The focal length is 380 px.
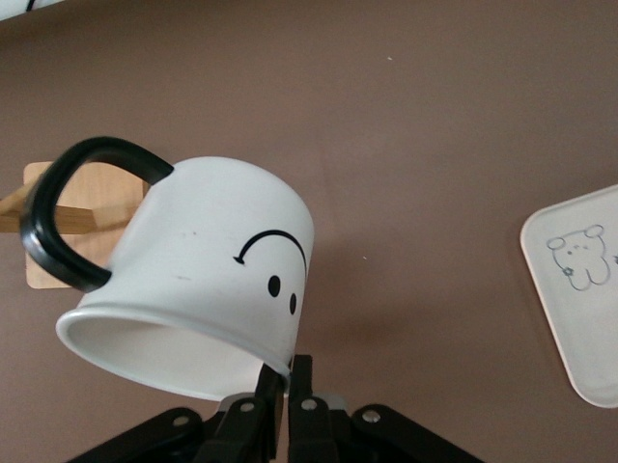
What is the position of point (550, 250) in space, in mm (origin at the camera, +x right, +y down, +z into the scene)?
(259, 16, 403)

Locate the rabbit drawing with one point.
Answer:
(579, 285)

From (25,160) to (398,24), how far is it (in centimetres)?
50.0

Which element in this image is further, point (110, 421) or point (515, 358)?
point (110, 421)

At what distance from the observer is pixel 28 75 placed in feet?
1.595

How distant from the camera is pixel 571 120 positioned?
1.330 ft

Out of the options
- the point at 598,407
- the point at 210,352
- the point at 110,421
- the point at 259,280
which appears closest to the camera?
the point at 259,280

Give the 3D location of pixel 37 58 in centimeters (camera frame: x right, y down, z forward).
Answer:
(-35.9, -23.2, 48.5)

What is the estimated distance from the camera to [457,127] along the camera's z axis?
0.420 m

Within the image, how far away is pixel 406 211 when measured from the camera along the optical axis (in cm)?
42.5

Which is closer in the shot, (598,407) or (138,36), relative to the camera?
(598,407)

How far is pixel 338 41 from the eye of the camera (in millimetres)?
437

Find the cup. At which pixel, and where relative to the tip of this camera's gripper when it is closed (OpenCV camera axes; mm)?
[207,269], offset (-26, -50, -34)

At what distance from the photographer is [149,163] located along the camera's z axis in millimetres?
152

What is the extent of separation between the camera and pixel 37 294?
0.480 meters

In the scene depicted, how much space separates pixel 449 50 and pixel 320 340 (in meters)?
0.364

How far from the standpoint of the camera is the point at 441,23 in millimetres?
423

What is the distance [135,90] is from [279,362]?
0.454 m

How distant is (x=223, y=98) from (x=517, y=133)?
0.342 metres
